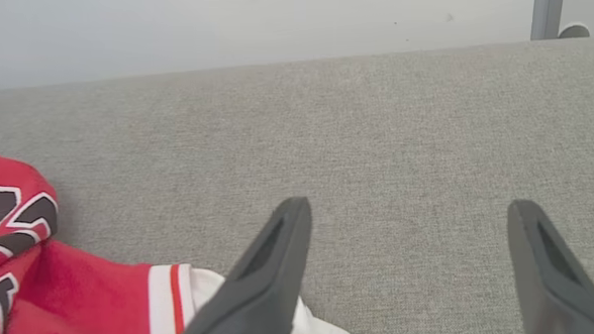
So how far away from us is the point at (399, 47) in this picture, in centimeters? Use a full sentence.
Relative to the camera, the point at (399, 47) sits at a depth of 58.4 cm.
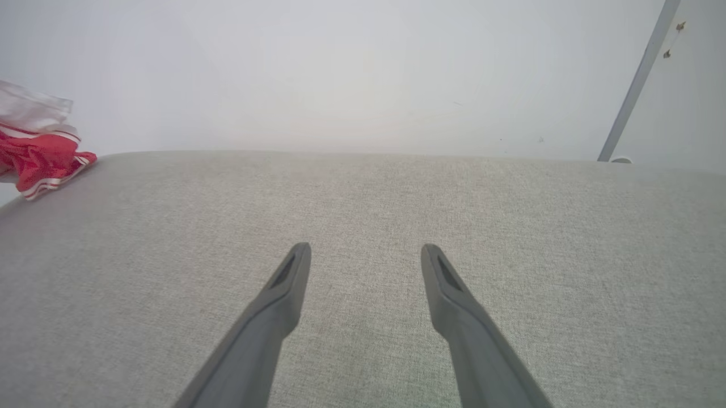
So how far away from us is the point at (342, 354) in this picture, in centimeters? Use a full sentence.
Relative to the camera, the point at (342, 354) sits at a depth of 16.9 cm.
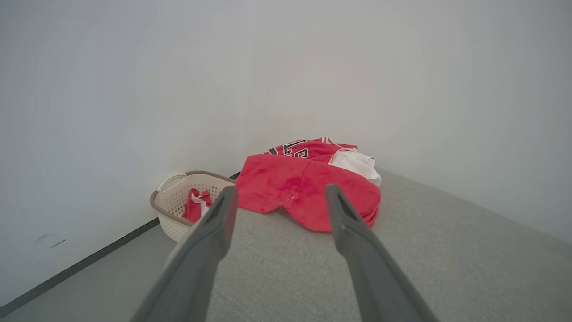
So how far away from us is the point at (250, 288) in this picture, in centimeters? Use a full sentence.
Relative to the camera, the point at (250, 288) sits at a depth of 27.2 cm.
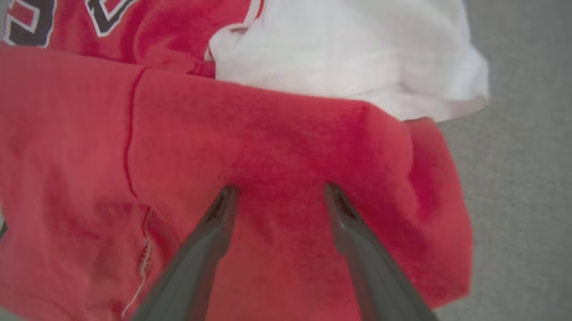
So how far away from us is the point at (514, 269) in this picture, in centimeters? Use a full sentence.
Relative to the camera, the point at (514, 269) sits at a depth of 13.0 cm.
